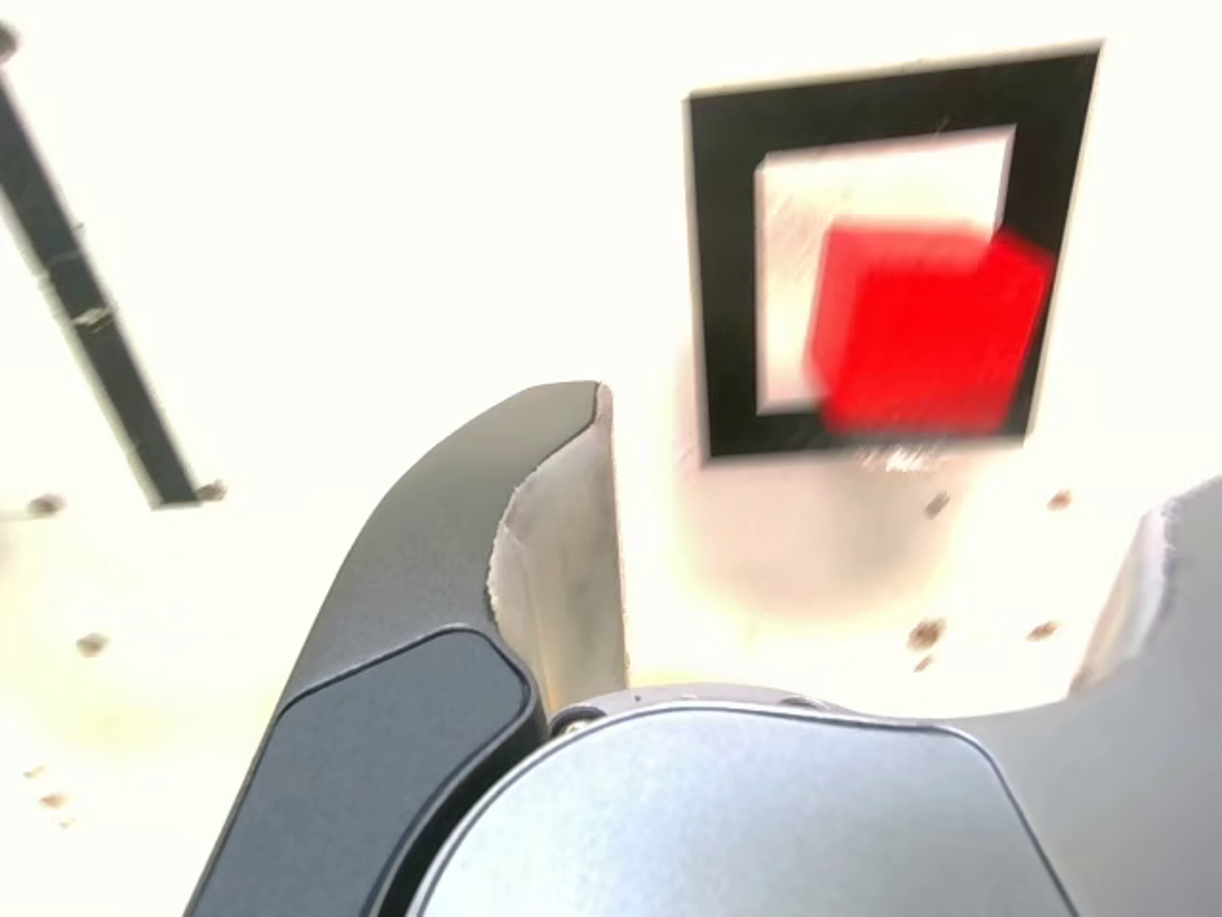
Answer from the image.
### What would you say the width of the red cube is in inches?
2.0 in

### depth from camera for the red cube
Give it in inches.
6.5 in

